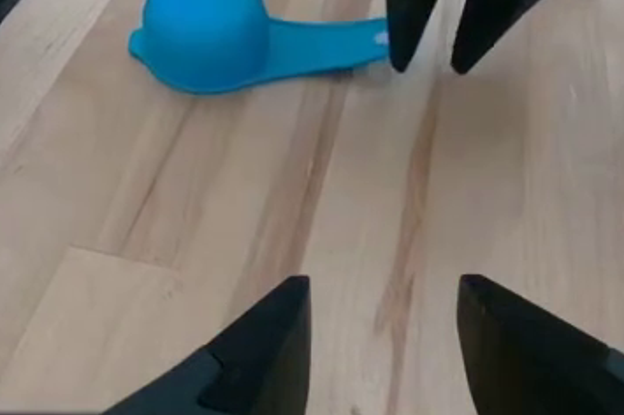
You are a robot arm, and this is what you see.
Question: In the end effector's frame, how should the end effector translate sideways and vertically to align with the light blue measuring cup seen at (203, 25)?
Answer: Left: 6.7 cm / up: 3.9 cm.

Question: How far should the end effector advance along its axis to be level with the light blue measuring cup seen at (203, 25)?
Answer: 17.3 cm.

